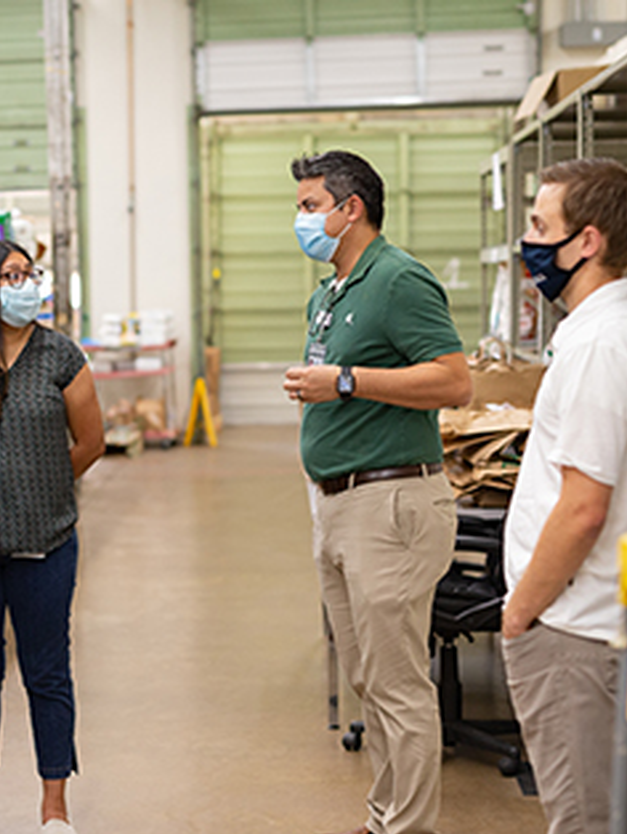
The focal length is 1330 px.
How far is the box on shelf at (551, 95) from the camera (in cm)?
575.4
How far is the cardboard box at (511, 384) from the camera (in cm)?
476.2
